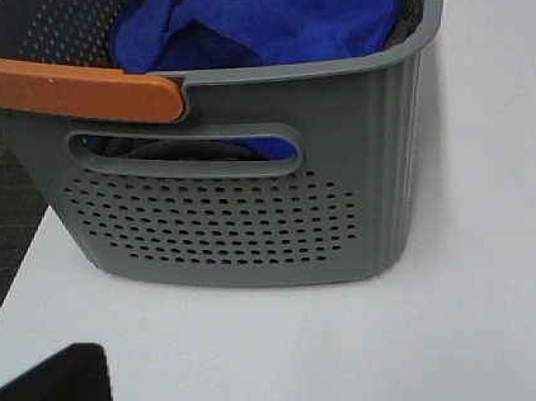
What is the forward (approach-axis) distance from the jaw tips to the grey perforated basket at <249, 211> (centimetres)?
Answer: 24.1
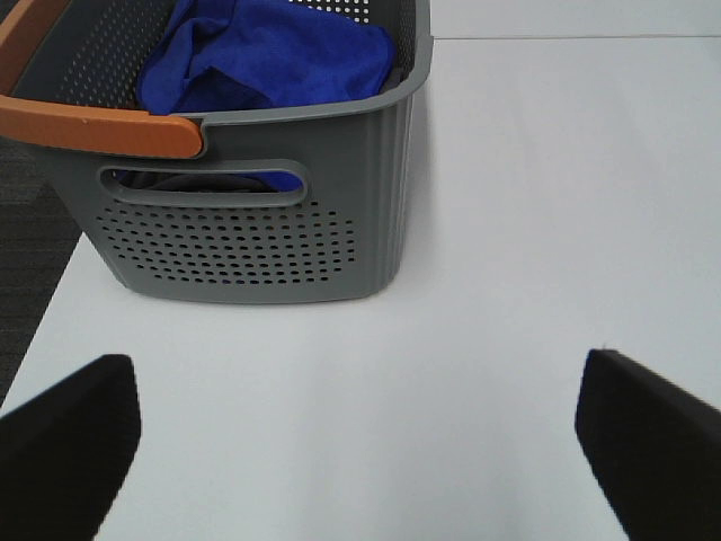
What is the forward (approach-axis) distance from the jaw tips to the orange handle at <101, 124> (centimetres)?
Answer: 18.8
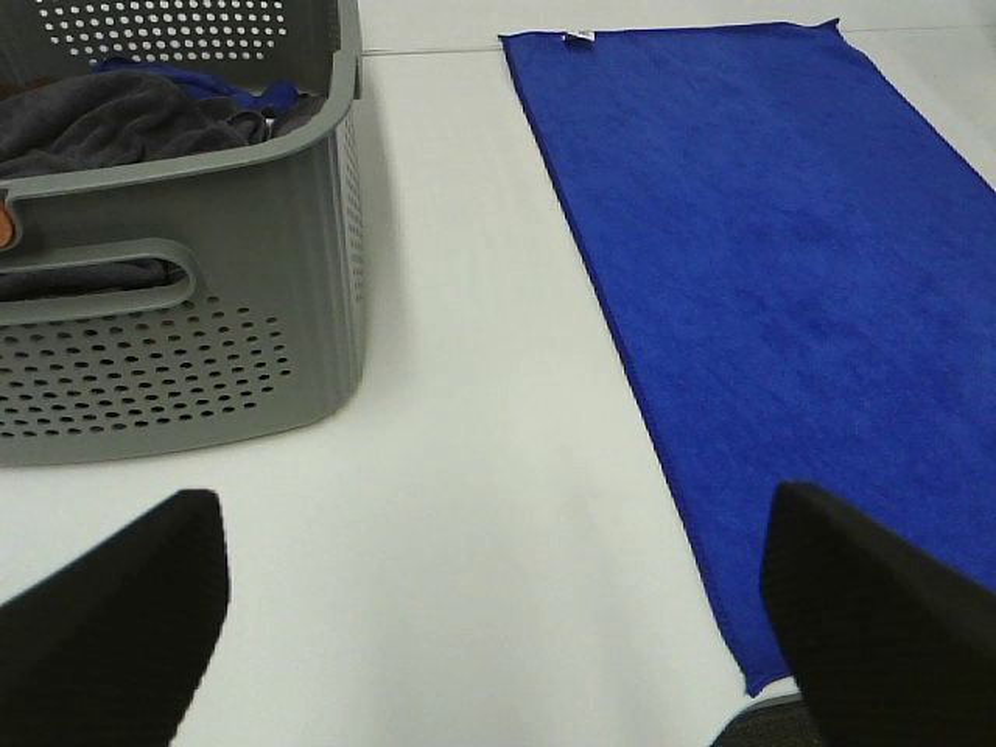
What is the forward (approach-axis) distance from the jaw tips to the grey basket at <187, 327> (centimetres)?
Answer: 21.4
